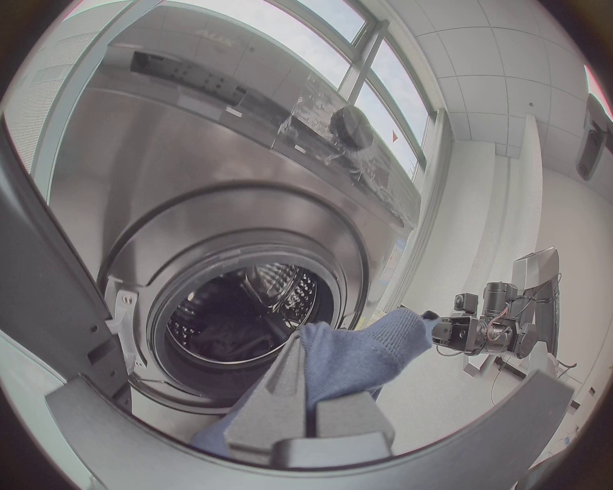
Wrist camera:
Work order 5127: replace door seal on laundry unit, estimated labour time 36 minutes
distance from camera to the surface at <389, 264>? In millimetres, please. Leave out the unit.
351
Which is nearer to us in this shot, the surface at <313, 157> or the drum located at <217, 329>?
surface at <313, 157>
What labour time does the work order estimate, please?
The work order estimates 36 minutes of labour.
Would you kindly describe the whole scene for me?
This is a wide, fisheye view of a metallic front-loading appliance with a round opening, seen from just behind a grey gripper that is holding blue fabric. Another robotic arm is visible on the right, near pale walls. Windows and a tiled ceiling appear at the top.
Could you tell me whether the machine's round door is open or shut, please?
The door is open, so the inside of the drum can be seen.
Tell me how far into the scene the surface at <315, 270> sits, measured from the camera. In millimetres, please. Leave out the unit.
233
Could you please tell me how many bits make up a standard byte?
Eight bits
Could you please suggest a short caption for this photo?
A robot gripper holds a piece of blue knitted fabric in front of a front-loading washing machine.
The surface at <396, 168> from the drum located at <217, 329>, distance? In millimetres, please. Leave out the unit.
527
